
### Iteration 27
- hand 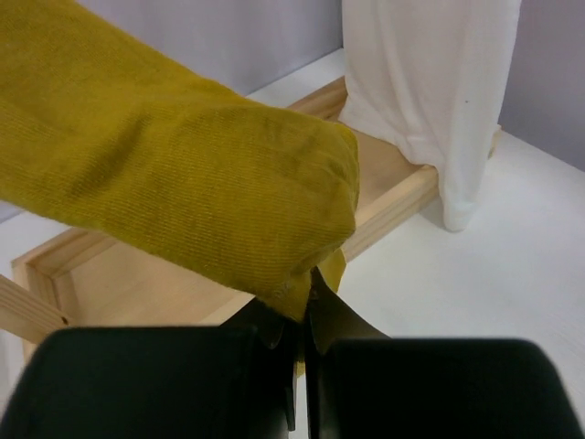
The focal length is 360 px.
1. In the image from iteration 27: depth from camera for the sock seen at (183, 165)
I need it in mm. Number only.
75
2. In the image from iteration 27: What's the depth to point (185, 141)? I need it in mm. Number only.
78

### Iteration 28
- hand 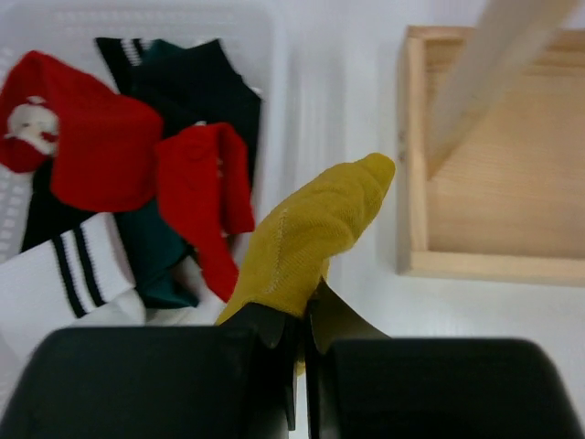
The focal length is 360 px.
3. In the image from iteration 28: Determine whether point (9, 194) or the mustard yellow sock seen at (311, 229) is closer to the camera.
mustard yellow sock seen at (311, 229)
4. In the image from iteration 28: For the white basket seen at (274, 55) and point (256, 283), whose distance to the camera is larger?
white basket seen at (274, 55)
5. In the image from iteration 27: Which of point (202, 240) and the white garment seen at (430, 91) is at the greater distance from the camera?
white garment seen at (430, 91)
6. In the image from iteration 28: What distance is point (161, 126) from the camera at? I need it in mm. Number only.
289
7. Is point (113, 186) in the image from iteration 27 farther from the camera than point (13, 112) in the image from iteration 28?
No
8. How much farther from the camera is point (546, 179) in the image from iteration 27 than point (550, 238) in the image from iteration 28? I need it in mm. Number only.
102
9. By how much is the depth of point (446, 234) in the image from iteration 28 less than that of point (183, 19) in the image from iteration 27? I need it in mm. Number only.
214
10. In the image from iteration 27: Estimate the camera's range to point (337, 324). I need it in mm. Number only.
80
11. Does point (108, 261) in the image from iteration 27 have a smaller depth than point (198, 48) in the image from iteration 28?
No
